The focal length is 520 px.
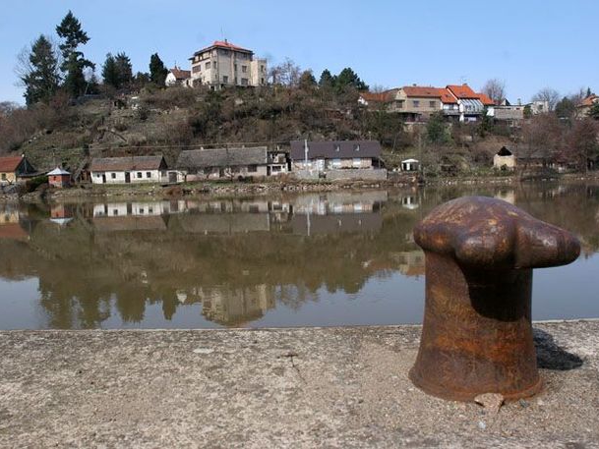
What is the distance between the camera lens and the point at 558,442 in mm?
3832

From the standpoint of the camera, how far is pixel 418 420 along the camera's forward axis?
4229 mm

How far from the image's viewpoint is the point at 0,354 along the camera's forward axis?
620 cm

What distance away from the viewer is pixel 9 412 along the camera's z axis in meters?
4.62

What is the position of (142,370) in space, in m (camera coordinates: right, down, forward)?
(-1.67, 1.56, 5.53)

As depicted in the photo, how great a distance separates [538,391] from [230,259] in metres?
12.7

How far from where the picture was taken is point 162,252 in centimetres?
1883

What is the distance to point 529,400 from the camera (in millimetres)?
4516

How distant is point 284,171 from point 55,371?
202 ft

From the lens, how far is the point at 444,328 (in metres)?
4.67

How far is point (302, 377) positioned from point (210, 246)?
1505 centimetres

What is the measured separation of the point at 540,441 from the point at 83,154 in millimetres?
77455

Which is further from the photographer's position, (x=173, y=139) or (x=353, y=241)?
(x=173, y=139)

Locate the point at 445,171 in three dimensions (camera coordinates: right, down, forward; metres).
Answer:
(19.36, -7.07, 70.33)

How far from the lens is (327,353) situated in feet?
19.4

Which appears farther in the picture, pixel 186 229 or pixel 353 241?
pixel 186 229

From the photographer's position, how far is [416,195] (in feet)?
156

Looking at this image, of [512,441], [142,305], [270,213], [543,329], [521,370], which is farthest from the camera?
[270,213]

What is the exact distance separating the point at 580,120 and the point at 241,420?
8655 centimetres

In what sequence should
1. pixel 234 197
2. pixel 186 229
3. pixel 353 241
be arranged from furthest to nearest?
1. pixel 234 197
2. pixel 186 229
3. pixel 353 241

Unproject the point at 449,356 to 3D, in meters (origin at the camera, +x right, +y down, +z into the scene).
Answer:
(1.31, 1.15, 4.63)

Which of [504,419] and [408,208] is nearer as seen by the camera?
[504,419]

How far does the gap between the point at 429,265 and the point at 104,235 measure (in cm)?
2202
